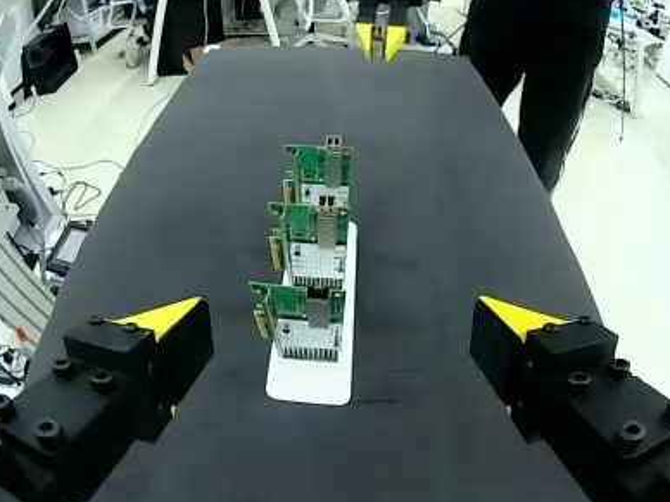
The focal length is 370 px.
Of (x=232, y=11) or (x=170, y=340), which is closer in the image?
(x=170, y=340)

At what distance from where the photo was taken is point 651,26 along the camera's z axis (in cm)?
160.0

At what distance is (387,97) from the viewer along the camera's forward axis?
2.127 feet

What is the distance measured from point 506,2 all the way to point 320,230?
0.892m

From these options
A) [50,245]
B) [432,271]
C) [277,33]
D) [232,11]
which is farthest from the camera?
[232,11]

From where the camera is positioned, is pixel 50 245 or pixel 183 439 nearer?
pixel 183 439

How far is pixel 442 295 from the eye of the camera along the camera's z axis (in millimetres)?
397

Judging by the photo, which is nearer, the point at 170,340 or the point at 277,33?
the point at 170,340

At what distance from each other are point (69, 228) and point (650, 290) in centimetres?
227.9

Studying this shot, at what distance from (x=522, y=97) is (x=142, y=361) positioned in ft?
3.872

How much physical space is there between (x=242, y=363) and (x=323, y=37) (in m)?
2.586

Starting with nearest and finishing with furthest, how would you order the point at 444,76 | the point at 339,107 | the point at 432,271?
the point at 432,271 → the point at 339,107 → the point at 444,76

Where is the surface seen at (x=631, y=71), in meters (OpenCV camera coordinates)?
(2.601, -1.415, 2.110)

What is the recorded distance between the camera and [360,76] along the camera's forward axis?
2.292 ft

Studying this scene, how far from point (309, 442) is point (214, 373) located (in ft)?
0.380

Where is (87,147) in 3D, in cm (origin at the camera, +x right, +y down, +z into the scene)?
(-150.2, -53.4, 176.5)

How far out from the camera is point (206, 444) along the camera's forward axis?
0.301 meters

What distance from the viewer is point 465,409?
1.043ft

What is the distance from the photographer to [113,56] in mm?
2545

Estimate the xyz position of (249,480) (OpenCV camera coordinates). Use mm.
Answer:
(-79, 216, 282)

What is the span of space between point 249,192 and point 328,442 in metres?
0.343

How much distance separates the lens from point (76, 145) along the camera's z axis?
1.777 meters

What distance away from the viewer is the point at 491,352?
9.9 centimetres
